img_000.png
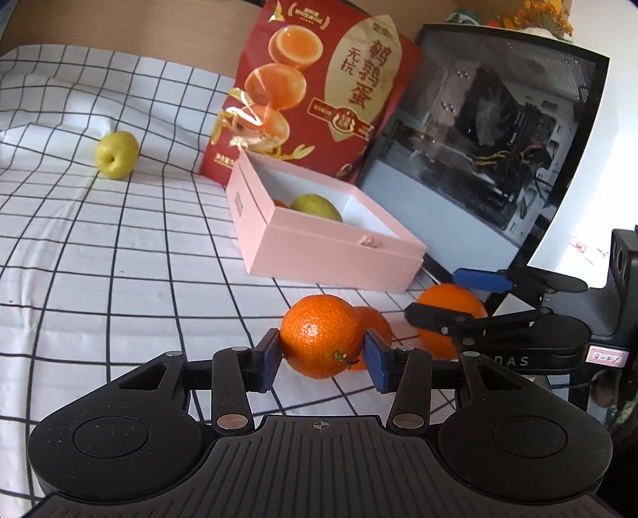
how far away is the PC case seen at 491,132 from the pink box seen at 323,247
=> They're about 32.7 cm apart.
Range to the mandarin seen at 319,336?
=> Roughly 12.4 cm.
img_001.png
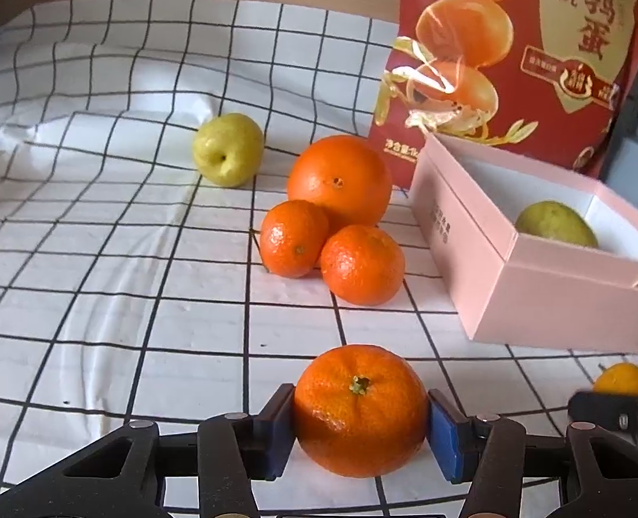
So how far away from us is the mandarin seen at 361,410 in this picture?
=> Its depth is about 12.0 cm.
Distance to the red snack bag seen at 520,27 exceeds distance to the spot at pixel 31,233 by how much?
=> 7.3 cm behind.
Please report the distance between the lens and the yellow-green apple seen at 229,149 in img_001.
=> About 32.6 cm.
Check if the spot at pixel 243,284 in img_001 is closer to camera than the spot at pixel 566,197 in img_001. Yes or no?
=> yes
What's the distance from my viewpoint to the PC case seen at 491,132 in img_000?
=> The depth is 36.4 cm.
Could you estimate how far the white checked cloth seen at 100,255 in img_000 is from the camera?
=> I'd say 18.8 cm.
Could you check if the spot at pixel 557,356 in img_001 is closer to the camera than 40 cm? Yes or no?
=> yes
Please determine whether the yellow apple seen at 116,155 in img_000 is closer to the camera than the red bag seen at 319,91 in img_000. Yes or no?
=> yes
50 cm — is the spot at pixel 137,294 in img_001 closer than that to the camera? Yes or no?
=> yes
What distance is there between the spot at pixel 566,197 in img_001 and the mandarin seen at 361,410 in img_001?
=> Close to 36.6 cm.
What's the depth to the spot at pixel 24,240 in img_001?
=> Roughly 24.2 cm.
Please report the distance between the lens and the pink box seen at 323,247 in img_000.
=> Looks like 27.1 cm.
